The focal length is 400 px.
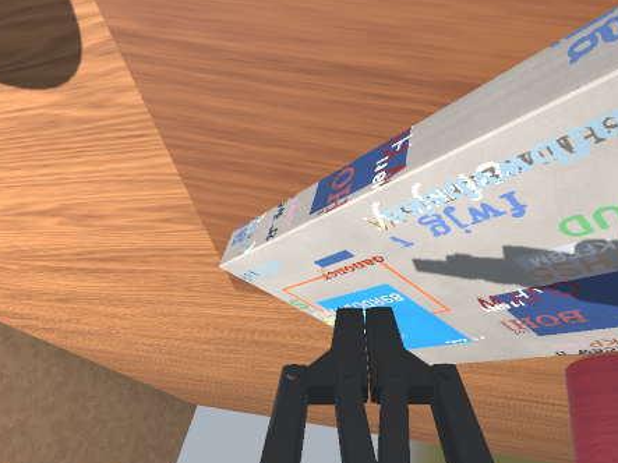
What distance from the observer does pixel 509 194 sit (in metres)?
0.114

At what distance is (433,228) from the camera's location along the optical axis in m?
0.136

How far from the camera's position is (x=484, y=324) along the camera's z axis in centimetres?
19.0

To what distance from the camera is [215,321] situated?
362mm

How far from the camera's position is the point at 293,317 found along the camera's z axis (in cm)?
31.0

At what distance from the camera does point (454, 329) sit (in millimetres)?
203

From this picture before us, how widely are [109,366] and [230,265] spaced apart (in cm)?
60.8

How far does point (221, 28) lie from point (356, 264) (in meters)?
0.100

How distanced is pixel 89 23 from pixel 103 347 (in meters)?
0.535

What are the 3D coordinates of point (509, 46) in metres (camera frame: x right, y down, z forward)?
(0.053, -0.049, 0.102)

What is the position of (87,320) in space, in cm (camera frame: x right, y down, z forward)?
(-24.0, 9.8, 45.8)

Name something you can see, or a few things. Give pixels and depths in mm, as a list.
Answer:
- box (576, 187): 106 mm

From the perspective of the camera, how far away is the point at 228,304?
1.046 ft

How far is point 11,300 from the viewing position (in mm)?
456
